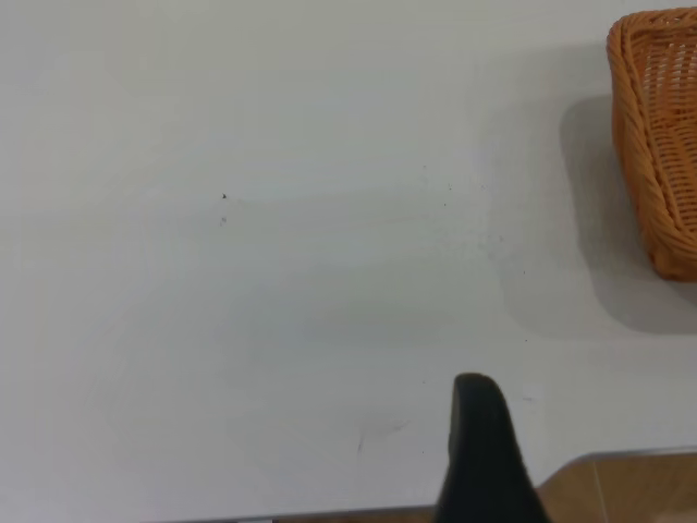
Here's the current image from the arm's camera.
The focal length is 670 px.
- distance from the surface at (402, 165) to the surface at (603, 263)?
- 16.2 centimeters
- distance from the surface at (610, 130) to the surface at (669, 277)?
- 13.5 centimeters
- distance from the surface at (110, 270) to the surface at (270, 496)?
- 19.4 centimeters
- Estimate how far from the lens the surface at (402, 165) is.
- 51.0 centimeters
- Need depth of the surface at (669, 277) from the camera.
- 45.4 centimeters
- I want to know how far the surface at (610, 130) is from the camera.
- 52.4 centimeters
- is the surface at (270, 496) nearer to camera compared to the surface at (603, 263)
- Yes
